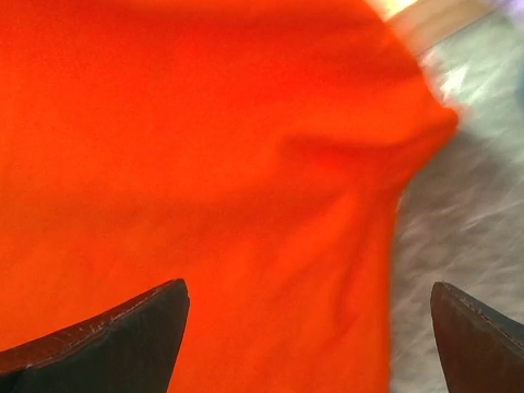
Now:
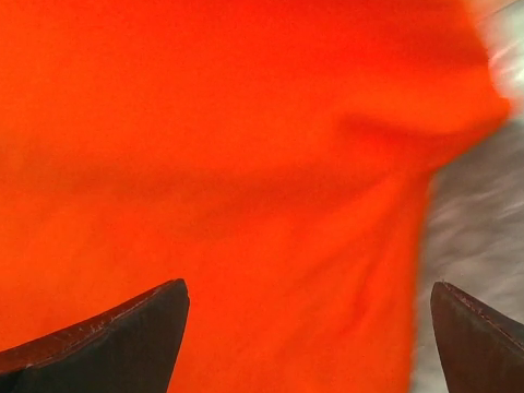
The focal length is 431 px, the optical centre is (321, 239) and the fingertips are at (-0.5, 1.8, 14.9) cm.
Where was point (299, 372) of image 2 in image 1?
[282, 386]
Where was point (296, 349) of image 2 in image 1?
[279, 367]
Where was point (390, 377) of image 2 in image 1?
[370, 386]
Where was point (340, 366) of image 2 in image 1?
[322, 380]
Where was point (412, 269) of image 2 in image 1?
[385, 281]
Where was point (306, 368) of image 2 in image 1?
[288, 382]
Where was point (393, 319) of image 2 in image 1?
[369, 330]
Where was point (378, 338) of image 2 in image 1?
[356, 350]
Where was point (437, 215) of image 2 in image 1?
[405, 230]
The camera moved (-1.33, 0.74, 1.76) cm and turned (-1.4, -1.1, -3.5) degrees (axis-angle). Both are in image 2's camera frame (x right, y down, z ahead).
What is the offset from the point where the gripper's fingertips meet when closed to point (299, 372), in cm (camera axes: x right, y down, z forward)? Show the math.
Match in image 1: (282, 386)
Lens distortion: small
Corrected for the turn = (282, 386) rotated by (1.4, 1.1, 3.5) degrees = (282, 372)
Parallax in x = 282 - 299 = -17 px
Pixels from centre = 282 - 321 = -39 px
Depth = (focal length · move right - pixels from centre · move ahead) / parallax = (431 · (-1.33) - (-39) · 1.76) / (-17) = (-573.23 - (-68.64)) / (-17) = -504.59 / (-17) = 29.7 cm
Right of the camera = (x - centre x) · depth / focal length = (299 - 321) · 29.7 / 431 = -1.5 cm
Down from the camera = (y - centre y) · depth / focal length = (372 - 239) · 29.7 / 431 = 9.2 cm
From the fingertips = (right, down, depth) - fingertips = (-1.5, 9.2, 29.7) - (-0.5, 1.8, 14.9) = (-1.0, 7.4, 14.8) cm
Between the fingers? no
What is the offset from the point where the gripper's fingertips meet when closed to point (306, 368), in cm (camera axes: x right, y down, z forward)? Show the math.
Match in image 1: (288, 382)
Lens distortion: small
Corrected for the turn = (288, 382) rotated by (1.4, 1.1, 3.5) degrees = (288, 368)
Parallax in x = 288 - 306 = -18 px
Pixels from centre = 288 - 321 = -33 px
Depth = (focal length · move right - pixels from centre · move ahead) / parallax = (431 · (-1.33) - (-33) · 1.76) / (-18) = (-573.23 - (-58.08)) / (-18) = -515.15 / (-18) = 28.6 cm
Right of the camera = (x - centre x) · depth / focal length = (306 - 321) · 28.6 / 431 = -1.0 cm
Down from the camera = (y - centre y) · depth / focal length = (368 - 239) · 28.6 / 431 = 8.6 cm
From the fingertips = (right, down, depth) - fingertips = (-1.0, 8.6, 28.6) - (-0.5, 1.8, 14.9) = (-0.5, 6.8, 13.7) cm
Between the fingers? no
